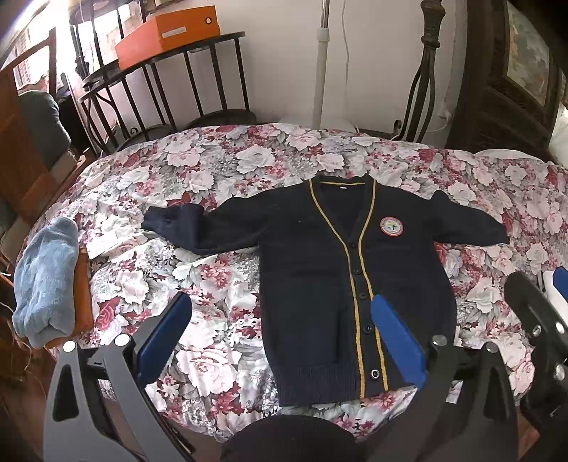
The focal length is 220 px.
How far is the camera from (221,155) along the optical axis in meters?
0.551

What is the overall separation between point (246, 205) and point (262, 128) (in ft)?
0.926

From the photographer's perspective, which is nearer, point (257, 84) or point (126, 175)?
point (126, 175)

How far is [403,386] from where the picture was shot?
0.201 m

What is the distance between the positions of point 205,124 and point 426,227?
3.222 feet

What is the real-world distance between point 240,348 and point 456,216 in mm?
519

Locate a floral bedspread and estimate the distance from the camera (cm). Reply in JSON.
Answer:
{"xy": [212, 170], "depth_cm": 53.5}

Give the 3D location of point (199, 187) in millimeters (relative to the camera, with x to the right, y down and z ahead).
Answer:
(-195, -110, 494)

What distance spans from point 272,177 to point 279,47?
65.7 centimetres

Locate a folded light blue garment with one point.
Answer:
[46, 280]

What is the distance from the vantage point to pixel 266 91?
0.846 metres

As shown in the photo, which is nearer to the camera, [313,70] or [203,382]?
[203,382]

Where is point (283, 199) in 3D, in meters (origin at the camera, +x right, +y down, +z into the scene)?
(0.007, -0.073, 0.468)

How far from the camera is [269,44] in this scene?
66.2 cm

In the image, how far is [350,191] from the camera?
48.3 centimetres

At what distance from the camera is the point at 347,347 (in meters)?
0.261

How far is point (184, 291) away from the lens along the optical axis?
354mm

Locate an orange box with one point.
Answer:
[166, 32]

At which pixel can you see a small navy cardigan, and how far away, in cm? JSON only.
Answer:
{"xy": [319, 277], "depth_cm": 36.8}

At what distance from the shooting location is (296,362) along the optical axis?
0.828 feet
